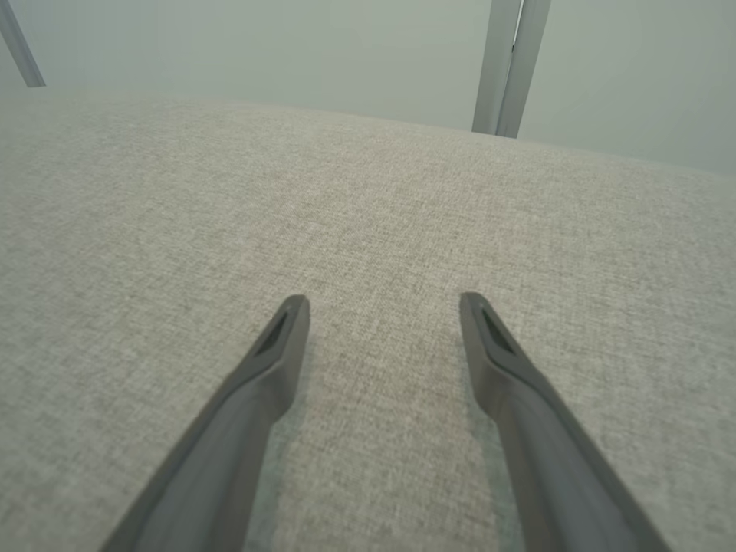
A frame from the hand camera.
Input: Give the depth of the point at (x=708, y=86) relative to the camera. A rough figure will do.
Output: 17in
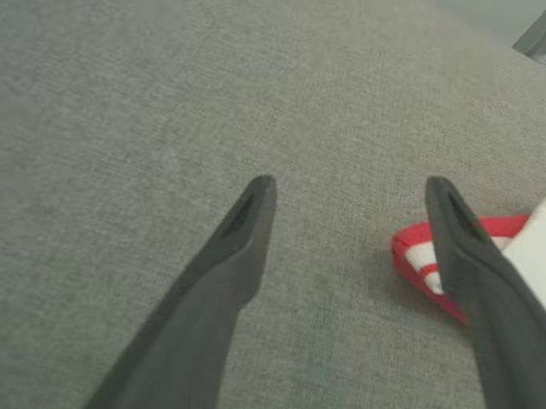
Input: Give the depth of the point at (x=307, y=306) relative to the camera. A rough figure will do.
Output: 6in
